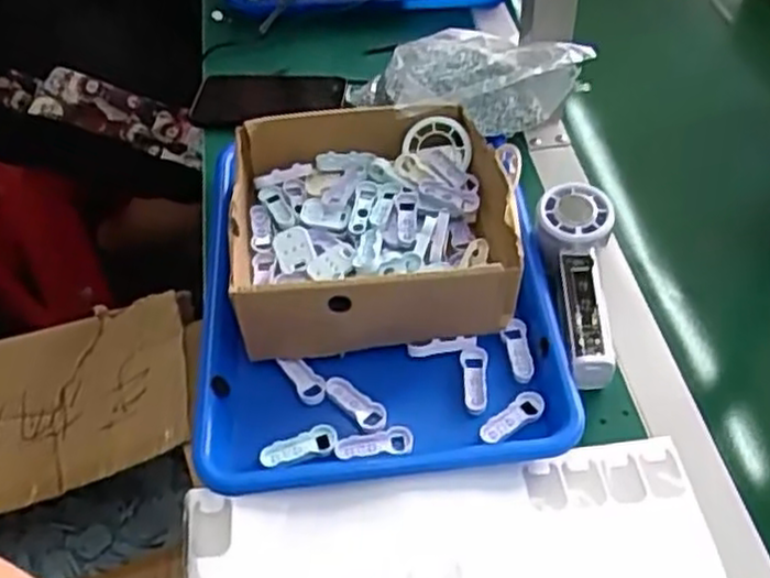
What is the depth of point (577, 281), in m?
0.59
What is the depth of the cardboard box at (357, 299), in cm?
63.9
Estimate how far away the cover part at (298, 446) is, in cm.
55.0
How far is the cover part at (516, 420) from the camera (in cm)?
55.9
